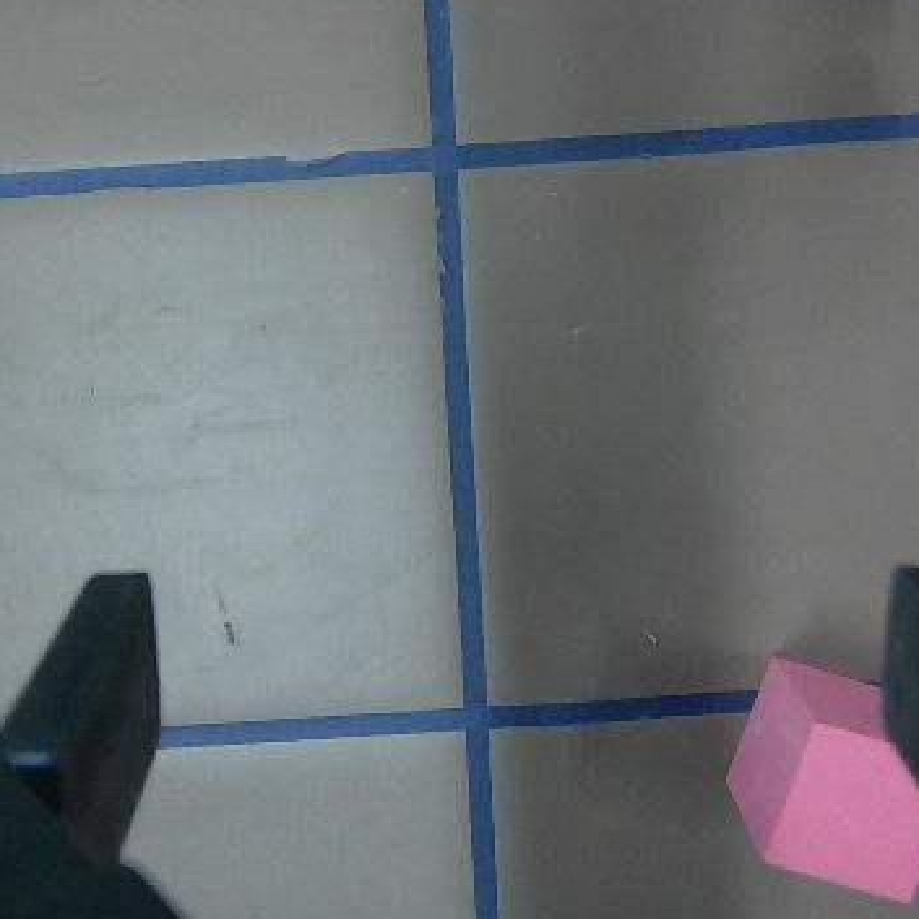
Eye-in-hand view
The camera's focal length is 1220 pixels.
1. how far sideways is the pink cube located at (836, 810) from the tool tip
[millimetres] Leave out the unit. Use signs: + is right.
134
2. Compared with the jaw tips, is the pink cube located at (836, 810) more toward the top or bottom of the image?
bottom
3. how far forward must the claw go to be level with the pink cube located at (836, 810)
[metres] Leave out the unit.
0.261
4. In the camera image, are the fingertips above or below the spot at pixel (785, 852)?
above
